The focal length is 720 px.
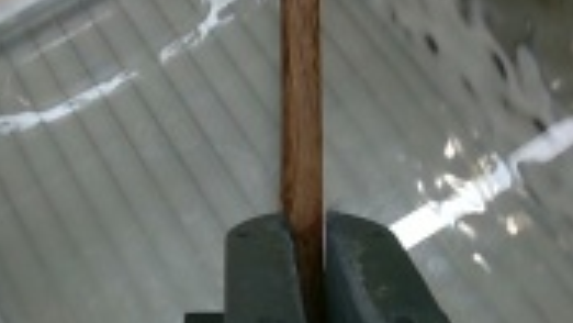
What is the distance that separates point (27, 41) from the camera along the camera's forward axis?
0.240 metres

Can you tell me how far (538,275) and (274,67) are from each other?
0.101m

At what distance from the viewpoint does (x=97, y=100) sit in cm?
22.9

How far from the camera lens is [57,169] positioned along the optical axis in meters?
0.219

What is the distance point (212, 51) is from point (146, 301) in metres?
0.085

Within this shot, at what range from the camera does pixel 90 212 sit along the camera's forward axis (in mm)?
213

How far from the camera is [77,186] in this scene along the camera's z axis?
21.6 centimetres

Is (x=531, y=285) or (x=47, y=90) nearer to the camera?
(x=531, y=285)

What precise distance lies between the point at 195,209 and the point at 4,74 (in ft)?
0.269

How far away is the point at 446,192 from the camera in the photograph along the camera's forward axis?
211 millimetres

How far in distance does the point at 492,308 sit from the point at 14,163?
0.149 m

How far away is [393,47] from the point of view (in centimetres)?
23.2

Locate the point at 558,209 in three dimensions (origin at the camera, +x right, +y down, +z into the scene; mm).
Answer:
(74, 14, 201)

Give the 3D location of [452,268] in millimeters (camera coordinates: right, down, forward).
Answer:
(46, 30, 201)

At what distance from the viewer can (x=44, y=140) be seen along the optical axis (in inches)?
8.81

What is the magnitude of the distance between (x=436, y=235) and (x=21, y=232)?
0.402 feet

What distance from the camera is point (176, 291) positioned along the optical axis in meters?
0.201

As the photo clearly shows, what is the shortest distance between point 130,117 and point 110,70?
0.019 m

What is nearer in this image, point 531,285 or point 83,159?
point 531,285

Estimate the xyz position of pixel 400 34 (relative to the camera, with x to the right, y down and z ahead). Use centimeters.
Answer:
(3.5, -3.9, 23.2)
